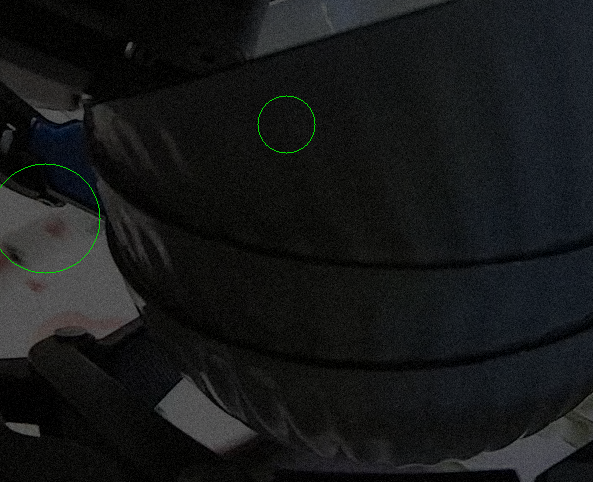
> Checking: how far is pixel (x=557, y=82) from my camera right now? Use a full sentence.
As far as I can tell, pixel (x=557, y=82) is 0.057 m from the camera.
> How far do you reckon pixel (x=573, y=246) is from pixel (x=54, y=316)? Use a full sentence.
Measured point to point, pixel (x=573, y=246) and pixel (x=54, y=316) are 0.275 m apart.
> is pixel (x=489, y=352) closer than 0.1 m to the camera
yes
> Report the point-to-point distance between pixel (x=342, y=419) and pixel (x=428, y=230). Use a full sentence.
The estimated distance from pixel (x=428, y=230) to pixel (x=342, y=419) is 0.033 m.
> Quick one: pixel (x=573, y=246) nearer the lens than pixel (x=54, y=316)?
yes
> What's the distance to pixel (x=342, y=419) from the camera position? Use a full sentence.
Pixel (x=342, y=419) has a depth from the camera of 0.084 m.
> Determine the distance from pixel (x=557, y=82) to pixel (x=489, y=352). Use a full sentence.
The distance from pixel (x=557, y=82) to pixel (x=489, y=352) is 0.036 m.
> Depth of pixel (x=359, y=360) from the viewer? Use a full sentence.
The photo places pixel (x=359, y=360) at a depth of 0.078 m.
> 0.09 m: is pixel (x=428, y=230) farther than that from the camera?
no
